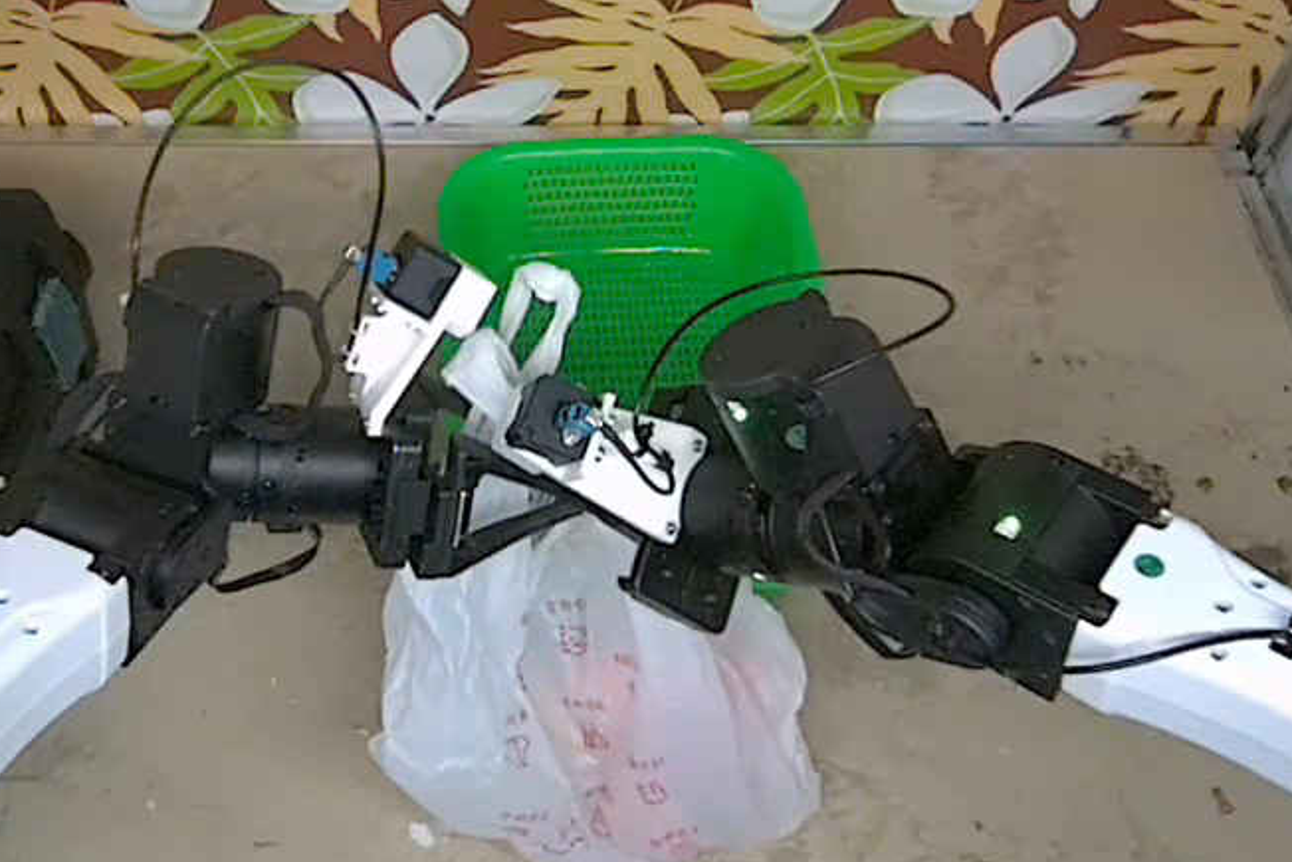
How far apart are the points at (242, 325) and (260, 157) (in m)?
0.627
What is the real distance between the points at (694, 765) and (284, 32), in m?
0.680
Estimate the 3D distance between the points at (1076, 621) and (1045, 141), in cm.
84.4
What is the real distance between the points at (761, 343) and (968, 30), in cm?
71.7
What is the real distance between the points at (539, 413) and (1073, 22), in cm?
77.4
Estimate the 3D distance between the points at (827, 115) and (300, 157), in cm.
45.7
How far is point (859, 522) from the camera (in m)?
0.556
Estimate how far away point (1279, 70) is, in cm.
121.8
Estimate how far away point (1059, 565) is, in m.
0.516
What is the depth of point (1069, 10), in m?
1.180
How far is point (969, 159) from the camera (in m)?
1.234
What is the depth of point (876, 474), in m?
0.552
